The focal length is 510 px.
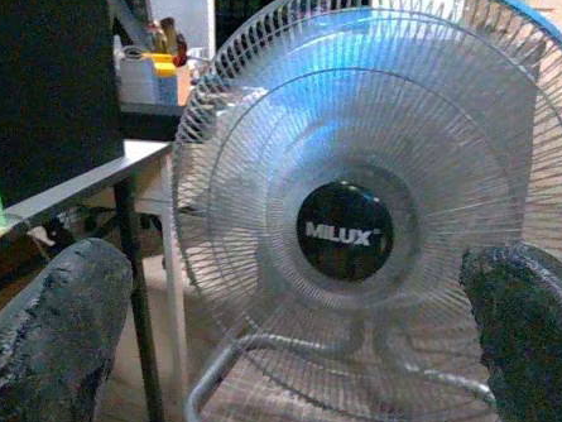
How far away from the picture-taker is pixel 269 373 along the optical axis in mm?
528

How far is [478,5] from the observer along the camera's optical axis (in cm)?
39.2

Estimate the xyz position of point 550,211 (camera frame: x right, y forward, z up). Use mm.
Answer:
(196, 378, -1)

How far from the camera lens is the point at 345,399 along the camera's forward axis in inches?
20.33

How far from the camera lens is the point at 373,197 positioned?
0.40 metres

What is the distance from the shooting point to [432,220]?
393 mm

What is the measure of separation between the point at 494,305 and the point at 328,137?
0.33 metres

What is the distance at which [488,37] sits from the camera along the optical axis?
1.254 ft

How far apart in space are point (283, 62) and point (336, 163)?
0.10 metres

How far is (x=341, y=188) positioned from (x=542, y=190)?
0.14 metres

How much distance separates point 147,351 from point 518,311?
0.82 meters

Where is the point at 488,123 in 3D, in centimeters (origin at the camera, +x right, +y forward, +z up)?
(15.2, 38.0, 6.4)

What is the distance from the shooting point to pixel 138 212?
789mm

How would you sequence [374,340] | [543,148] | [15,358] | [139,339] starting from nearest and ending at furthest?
[15,358], [543,148], [374,340], [139,339]

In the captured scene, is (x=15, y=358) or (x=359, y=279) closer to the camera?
(x=15, y=358)

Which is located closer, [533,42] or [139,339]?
[533,42]

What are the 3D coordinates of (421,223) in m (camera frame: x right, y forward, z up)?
(0.107, 0.393, -0.009)

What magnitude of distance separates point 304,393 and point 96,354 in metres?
0.48

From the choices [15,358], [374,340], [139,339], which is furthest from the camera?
[139,339]

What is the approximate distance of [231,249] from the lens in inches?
19.02

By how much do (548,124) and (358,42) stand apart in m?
0.15

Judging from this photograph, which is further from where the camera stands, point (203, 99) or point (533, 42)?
point (203, 99)

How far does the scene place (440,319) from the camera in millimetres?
426
